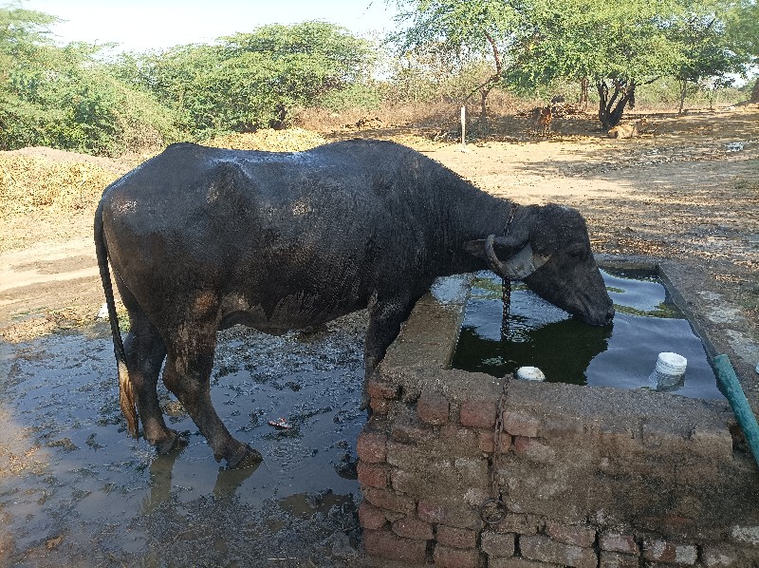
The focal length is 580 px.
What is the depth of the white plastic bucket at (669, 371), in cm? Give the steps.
Edge pixels: (669, 351), (669, 389)
Real span ≈ 21.4 cm
Span in pixels = 389 - 351 = 38 px
Depth = focal length · real span / span in pixels = 580 · 21.4 / 38 = 326.6 cm
